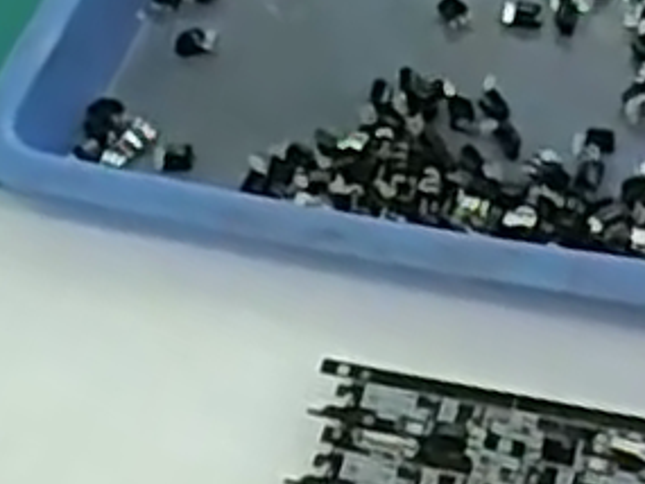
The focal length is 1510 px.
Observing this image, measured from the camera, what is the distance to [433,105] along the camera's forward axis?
36.7cm

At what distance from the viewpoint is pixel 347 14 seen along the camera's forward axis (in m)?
0.40

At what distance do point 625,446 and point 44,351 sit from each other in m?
0.13

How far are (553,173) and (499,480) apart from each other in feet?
0.27

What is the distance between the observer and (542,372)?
0.31m

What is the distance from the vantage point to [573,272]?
0.31 meters

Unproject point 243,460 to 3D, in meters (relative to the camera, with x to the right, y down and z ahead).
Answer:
(-0.016, 0.044, 0.313)

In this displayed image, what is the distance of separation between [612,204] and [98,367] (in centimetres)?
11.8

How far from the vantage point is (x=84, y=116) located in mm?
387

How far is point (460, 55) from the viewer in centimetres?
37.8

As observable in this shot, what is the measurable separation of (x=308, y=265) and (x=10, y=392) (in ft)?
0.23

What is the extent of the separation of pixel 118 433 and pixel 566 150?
0.12 metres

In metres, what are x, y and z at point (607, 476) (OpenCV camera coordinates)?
(0.056, 0.046, 0.298)

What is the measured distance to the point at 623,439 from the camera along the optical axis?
301 mm

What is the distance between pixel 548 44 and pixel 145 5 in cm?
10.9

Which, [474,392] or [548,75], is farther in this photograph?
[548,75]

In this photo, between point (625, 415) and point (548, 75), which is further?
point (548, 75)

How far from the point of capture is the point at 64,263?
1.127 feet

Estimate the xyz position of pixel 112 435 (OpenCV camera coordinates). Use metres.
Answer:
(-0.043, 0.040, 0.325)

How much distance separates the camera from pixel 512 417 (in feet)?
1.01
